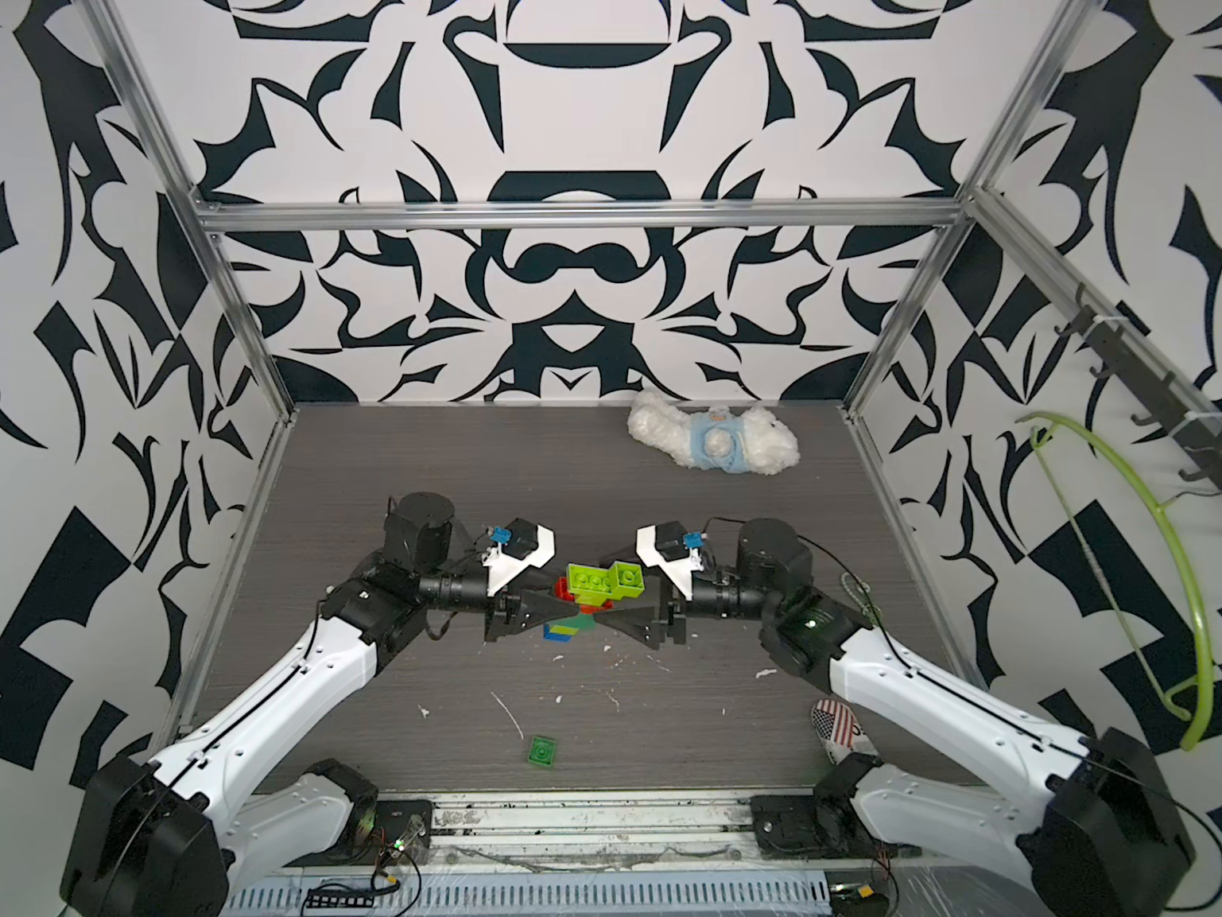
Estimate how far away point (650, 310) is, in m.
1.114
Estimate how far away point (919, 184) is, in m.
0.938
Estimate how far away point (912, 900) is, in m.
0.713
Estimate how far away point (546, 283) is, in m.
1.071
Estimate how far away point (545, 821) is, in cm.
76.8
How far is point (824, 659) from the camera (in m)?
0.564
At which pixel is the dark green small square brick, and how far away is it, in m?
(542, 750), 0.802 m
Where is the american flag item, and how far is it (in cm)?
(836, 727), 81.0 cm
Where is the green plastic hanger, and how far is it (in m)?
(1039, 435), 0.800 m
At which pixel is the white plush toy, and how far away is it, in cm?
(716, 439), 101.2 cm
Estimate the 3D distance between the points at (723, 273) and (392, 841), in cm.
99.1
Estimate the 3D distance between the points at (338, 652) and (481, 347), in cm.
75.8
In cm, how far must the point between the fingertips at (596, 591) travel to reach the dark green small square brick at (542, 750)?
26.6
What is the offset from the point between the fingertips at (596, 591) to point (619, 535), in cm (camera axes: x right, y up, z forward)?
1.8, 7.2, -7.0
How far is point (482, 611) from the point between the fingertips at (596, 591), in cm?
13.4
